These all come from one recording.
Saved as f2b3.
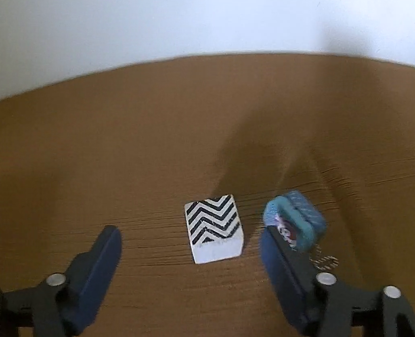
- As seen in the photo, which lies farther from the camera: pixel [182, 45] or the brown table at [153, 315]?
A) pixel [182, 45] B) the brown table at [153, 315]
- A) pixel [182, 45]
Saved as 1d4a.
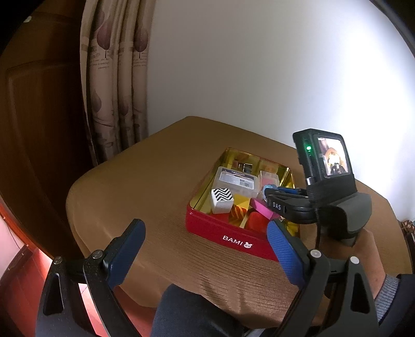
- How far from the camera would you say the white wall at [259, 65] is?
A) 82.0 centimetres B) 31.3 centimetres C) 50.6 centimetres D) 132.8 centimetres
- C) 50.6 centimetres
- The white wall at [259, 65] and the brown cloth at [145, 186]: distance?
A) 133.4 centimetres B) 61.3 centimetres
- B) 61.3 centimetres
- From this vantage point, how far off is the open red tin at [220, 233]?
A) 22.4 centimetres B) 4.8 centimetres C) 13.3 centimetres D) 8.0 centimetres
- A) 22.4 centimetres
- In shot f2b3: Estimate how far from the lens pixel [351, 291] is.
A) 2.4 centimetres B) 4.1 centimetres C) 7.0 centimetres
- C) 7.0 centimetres
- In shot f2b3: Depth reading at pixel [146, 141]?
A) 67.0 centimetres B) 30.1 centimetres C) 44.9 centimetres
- B) 30.1 centimetres
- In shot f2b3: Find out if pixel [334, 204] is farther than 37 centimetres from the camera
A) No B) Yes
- A) No
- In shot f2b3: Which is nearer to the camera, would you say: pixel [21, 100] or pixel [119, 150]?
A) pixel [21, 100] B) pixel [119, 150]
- B) pixel [119, 150]
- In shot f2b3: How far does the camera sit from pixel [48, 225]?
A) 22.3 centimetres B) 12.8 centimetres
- A) 22.3 centimetres
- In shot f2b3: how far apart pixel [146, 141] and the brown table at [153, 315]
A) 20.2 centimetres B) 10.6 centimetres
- A) 20.2 centimetres
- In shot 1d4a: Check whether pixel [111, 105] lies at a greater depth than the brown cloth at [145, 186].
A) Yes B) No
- A) Yes
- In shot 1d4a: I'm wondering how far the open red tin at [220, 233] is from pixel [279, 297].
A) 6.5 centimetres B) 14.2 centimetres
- B) 14.2 centimetres
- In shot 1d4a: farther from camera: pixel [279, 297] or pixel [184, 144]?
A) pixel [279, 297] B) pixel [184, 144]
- B) pixel [184, 144]
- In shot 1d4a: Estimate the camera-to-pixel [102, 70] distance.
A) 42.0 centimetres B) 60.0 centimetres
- A) 42.0 centimetres
